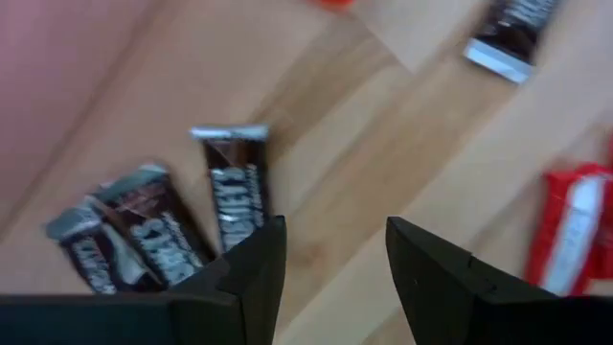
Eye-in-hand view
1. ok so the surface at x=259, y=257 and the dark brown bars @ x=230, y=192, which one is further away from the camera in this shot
The dark brown bars @ x=230, y=192
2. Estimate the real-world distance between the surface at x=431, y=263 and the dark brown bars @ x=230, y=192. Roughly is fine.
9cm
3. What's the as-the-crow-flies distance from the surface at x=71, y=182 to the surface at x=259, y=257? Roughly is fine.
12cm
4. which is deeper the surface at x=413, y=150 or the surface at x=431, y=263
The surface at x=413, y=150
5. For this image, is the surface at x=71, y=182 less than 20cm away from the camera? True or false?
True
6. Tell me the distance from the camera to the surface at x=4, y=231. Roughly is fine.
14cm
